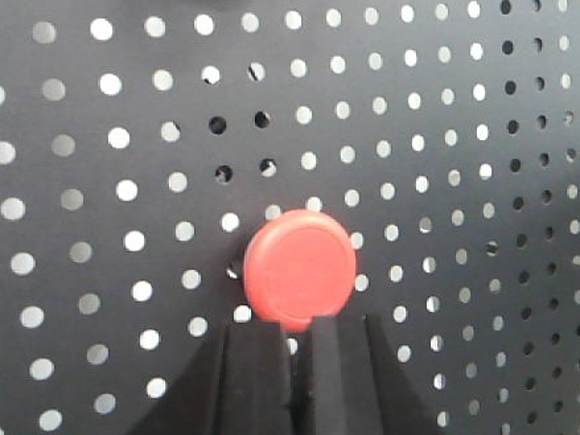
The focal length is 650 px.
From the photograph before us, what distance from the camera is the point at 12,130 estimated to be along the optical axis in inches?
7.31

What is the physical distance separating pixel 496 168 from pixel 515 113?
0.081 ft

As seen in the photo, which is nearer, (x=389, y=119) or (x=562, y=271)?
(x=389, y=119)

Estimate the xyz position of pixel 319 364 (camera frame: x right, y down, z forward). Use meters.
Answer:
(0.004, 0.022, 0.097)

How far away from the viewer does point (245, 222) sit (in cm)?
22.0

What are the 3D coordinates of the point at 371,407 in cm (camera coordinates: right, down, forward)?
(1.1, 2.5, 8.8)

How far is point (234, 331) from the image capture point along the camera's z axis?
0.11 metres

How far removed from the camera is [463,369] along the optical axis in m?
0.27

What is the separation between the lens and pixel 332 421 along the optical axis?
0.282ft

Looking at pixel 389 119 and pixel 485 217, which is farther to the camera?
pixel 485 217

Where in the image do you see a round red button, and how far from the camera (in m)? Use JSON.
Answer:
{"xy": [299, 267], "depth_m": 0.210}

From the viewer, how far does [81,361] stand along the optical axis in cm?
20.2

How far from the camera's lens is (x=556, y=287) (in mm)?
290

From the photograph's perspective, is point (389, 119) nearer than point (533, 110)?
Yes

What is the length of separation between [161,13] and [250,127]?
45mm

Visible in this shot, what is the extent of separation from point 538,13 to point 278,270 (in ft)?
0.51

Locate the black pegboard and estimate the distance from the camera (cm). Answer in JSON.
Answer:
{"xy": [58, 147], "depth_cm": 19.0}

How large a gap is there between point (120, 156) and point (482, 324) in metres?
0.17

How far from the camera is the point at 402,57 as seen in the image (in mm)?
238
